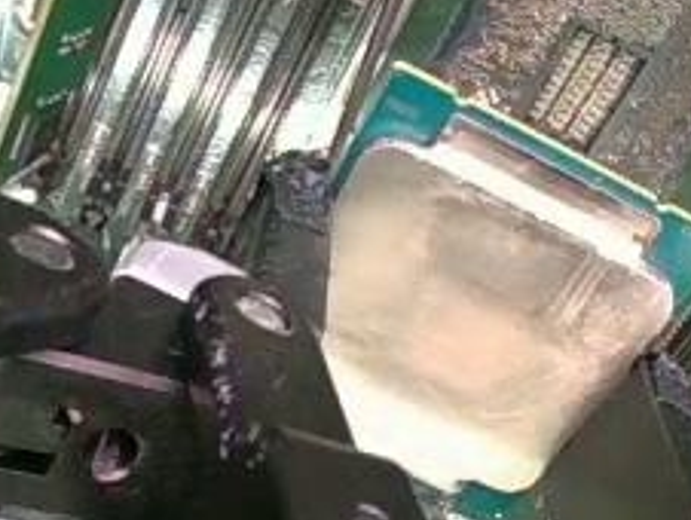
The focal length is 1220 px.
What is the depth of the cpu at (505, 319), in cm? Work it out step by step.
Real size ≈ 4.1 cm
Opposite edges: (327, 221), (614, 379)
Size in pixels = √((614 - 327)² + (379 - 221)²) = 328 px
Depth = focal length × real size / size in pixels = 1220 × 4.1 / 328 = 15.2 cm
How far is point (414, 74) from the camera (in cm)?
13.2
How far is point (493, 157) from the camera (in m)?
0.136
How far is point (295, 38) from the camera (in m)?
0.206
